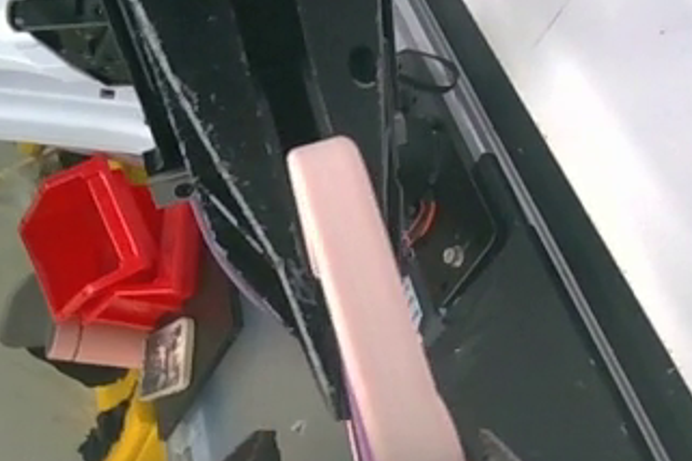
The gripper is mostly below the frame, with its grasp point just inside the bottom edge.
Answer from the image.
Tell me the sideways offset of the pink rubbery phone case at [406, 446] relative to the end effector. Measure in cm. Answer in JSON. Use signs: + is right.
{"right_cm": 0.6}
